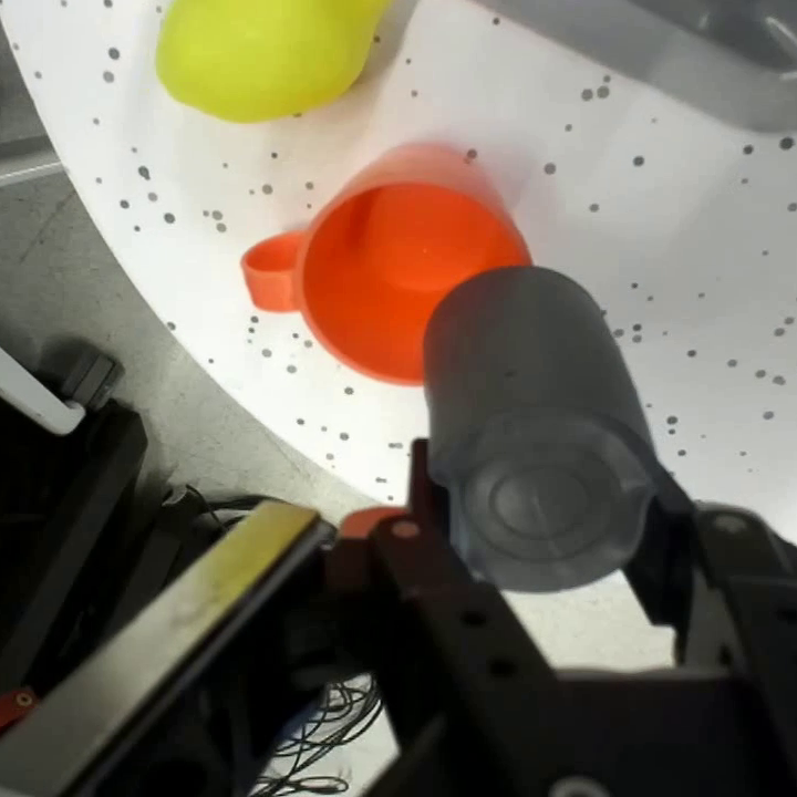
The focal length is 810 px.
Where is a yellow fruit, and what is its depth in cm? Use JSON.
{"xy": [264, 57], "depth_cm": 17.6}
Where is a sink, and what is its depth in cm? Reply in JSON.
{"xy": [778, 100], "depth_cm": 19.8}
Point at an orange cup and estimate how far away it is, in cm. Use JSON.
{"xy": [399, 261], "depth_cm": 23.3}
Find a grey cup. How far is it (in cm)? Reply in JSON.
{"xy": [524, 365], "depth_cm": 15.2}
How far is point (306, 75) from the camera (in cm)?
18.0
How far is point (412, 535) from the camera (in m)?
0.123
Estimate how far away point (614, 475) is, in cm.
14.1
